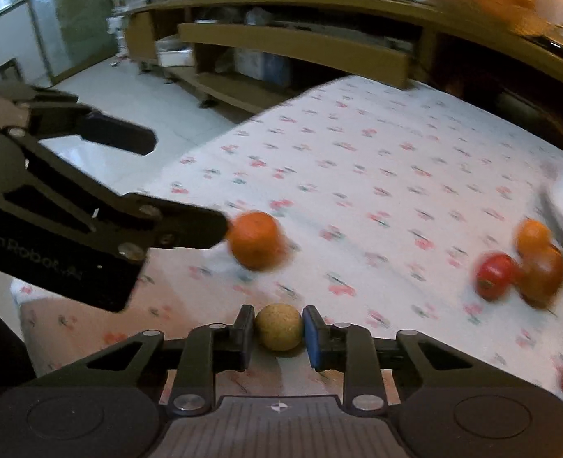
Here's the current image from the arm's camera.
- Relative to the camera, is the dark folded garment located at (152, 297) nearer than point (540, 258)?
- The camera can't see the dark folded garment from here.
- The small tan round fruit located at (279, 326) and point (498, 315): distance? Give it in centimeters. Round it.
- 15 cm
